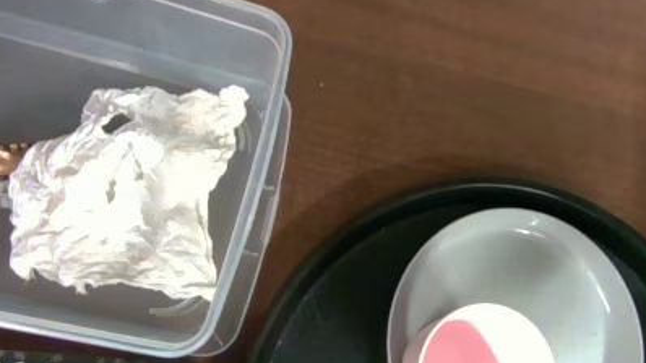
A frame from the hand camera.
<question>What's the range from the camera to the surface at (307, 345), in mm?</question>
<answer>Somewhere near 341 mm.</answer>
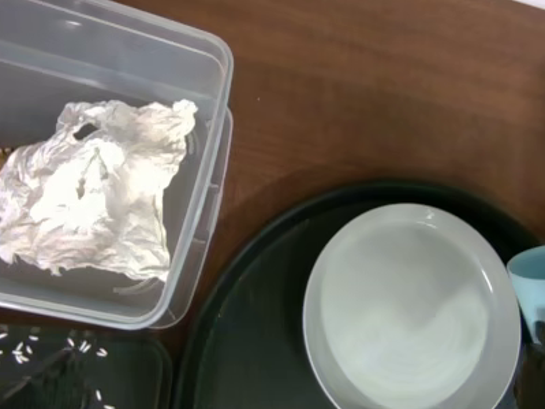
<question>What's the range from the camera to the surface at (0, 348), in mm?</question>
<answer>Somewhere near 316 mm.</answer>
